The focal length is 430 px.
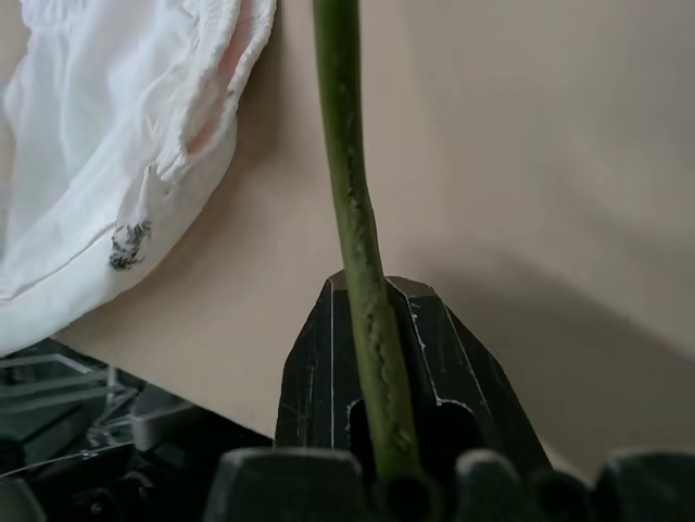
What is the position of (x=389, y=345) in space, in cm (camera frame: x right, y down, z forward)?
(0.7, 1.2, 6.3)

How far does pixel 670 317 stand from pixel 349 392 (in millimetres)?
74

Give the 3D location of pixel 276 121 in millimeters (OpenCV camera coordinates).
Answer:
(-24, -50, 153)

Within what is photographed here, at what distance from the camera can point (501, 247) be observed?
0.110m

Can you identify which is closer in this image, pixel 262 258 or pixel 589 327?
pixel 589 327

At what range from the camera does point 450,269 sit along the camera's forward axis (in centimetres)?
11.8

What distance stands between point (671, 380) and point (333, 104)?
89 mm

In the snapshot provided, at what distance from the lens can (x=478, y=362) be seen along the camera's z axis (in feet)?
0.212

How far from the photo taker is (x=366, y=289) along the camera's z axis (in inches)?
2.57

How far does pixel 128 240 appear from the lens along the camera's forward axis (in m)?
0.157

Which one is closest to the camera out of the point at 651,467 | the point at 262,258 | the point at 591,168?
the point at 651,467

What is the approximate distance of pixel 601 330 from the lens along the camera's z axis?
0.316 feet

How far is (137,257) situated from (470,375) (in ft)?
0.460

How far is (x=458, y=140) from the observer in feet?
0.381

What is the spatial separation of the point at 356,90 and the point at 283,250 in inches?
3.50

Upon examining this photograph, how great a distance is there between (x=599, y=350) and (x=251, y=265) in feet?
0.362

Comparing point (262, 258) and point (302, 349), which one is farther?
point (262, 258)

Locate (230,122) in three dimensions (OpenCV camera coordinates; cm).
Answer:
(-4.0, -5.0, 15.5)

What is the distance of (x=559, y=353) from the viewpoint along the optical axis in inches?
3.98

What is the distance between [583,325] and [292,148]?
0.336 ft

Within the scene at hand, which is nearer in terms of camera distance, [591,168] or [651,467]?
[651,467]

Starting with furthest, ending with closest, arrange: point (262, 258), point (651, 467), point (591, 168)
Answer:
point (262, 258) → point (591, 168) → point (651, 467)

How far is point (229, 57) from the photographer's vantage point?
161 millimetres
